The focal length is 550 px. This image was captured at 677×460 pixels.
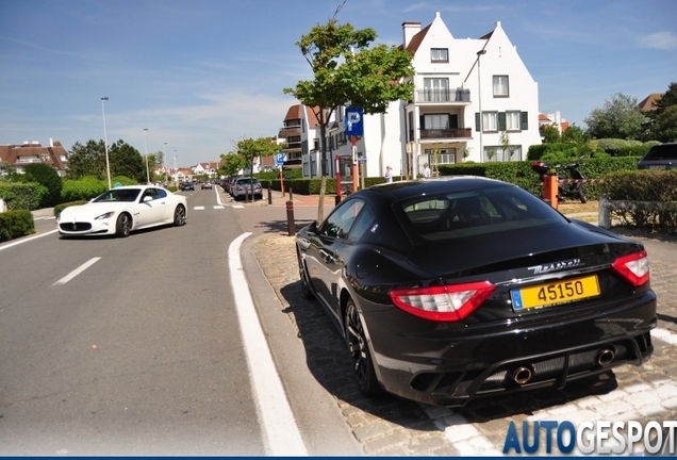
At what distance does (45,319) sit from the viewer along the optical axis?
6.34 metres

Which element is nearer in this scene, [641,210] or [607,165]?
[641,210]

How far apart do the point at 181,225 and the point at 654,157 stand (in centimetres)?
1650

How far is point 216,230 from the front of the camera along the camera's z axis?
1638 centimetres

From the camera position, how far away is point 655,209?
32.2ft

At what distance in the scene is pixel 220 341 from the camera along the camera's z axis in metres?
5.35

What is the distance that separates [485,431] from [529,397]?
1.96 feet

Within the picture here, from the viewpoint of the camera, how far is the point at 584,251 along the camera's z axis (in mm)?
3217

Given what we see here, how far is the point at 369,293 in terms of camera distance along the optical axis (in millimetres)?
3518

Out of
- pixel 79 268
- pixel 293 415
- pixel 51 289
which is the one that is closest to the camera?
pixel 293 415

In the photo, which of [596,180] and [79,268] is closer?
[79,268]

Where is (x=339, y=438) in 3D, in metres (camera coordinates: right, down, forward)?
(0.00, 1.26, 3.30)

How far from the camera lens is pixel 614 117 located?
65875 millimetres

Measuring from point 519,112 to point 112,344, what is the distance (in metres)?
48.9

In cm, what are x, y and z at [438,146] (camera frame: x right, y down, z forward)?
(894, -751, 4900)

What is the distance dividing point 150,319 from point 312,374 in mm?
2662

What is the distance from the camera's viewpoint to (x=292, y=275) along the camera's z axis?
865 cm

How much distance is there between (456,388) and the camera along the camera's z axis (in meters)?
3.05

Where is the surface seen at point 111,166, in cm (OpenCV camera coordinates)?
(-3309, -922, 7944)

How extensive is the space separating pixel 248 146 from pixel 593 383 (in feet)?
148

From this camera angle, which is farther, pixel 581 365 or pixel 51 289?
pixel 51 289

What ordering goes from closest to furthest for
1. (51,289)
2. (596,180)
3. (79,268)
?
(51,289) → (79,268) → (596,180)

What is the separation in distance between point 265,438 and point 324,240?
235cm
